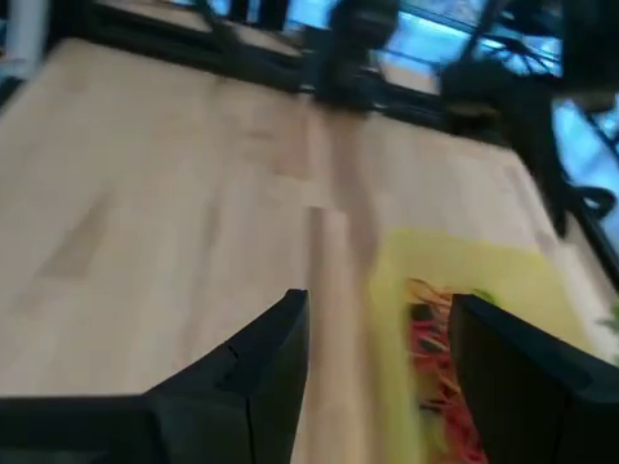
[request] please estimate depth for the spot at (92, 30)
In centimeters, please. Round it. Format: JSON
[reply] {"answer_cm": 55}
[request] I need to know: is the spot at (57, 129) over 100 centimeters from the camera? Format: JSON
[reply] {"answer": false}
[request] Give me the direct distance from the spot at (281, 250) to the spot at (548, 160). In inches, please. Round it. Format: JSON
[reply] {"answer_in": 10}
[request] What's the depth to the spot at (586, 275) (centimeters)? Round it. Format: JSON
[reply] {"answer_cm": 51}
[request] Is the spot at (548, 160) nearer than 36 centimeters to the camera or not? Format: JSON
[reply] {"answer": true}
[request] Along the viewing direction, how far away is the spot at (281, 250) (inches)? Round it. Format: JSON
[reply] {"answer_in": 16}
